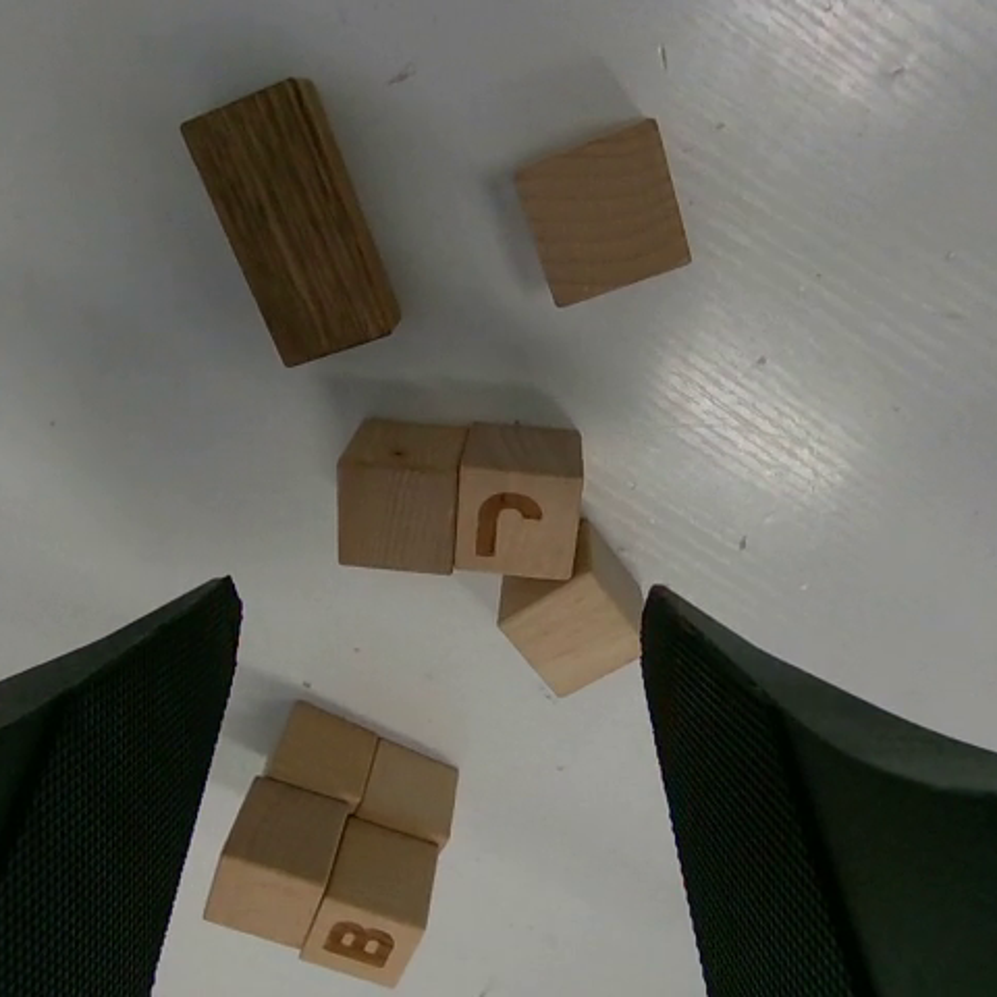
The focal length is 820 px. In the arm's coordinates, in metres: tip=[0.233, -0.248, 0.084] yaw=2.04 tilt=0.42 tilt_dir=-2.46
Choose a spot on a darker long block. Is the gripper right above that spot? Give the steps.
Darker long block: at (291, 221)
Where the gripper would land: (466, 478)
Error right in the image: about -0.042 m
Error up in the image: about 0.056 m
Image right, in the arm's axes = (cos(yaw), sin(yaw)) = (cos(2.04), sin(2.04)) = (-0.452, 0.892)
Image up, in the arm's axes = (-sin(yaw), cos(yaw)) = (-0.892, -0.452)
Move = error right * image right + error up * image up = -0.042 * (-0.452, 0.892) + 0.056 * (-0.892, -0.452) = (-0.031, -0.063) m
Target = tip + move = (0.233, -0.248) + (-0.031, -0.063) = (0.202, -0.311) m
Length of the move = sqrt((-0.031)^2 + (-0.063)^2) = 0.070 m
Lined up (within 0.02 m)? 0.070 >= 0.02, so no
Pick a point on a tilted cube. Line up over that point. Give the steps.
Tilted cube: at (574, 626)
Where the gripper would land: (466, 478)
Error right in the image: about 0.028 m
Error up in the image: about -0.040 m
Image right, in the arm's axes = (cos(yaw), sin(yaw)) = (cos(2.04), sin(2.04)) = (-0.452, 0.892)
Image up, in the arm's axes = (-sin(yaw), cos(yaw)) = (-0.892, -0.452)
Move = error right * image right + error up * image up = 0.028 * (-0.452, 0.892) + (-0.040) * (-0.892, -0.452) = (0.023, 0.043) m
Target = tip + move = (0.233, -0.248) + (0.023, 0.043) = (0.256, -0.205) m
Length of the move = sqrt(0.023^2 + 0.043^2) = 0.049 m
Lined up to begin with (within 0.02 m)? 0.049 >= 0.02, so no
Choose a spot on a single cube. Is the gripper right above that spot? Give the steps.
Single cube: at (601, 210)
Where the gripper would land: (466, 478)
Error right in the image: about 0.027 m
Error up in the image: about 0.062 m
Image right, in the arm's axes = (cos(yaw), sin(yaw)) = (cos(2.04), sin(2.04)) = (-0.452, 0.892)
Image up, in the arm's axes = (-sin(yaw), cos(yaw)) = (-0.892, -0.452)
Move = error right * image right + error up * image up = 0.027 * (-0.452, 0.892) + 0.062 * (-0.892, -0.452) = (-0.068, -0.004) m
Target = tip + move = (0.233, -0.248) + (-0.068, -0.004) = (0.165, -0.252) m
Length of the move = sqrt((-0.068)^2 + (-0.004)^2) = 0.068 m
Lined up (within 0.02 m)? 0.068 >= 0.02, so no
